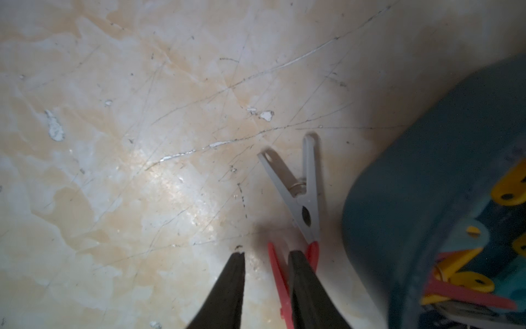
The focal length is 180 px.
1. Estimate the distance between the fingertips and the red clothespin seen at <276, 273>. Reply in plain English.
From the end effector fingertips to the red clothespin seen at <276, 273> it is 17 mm.
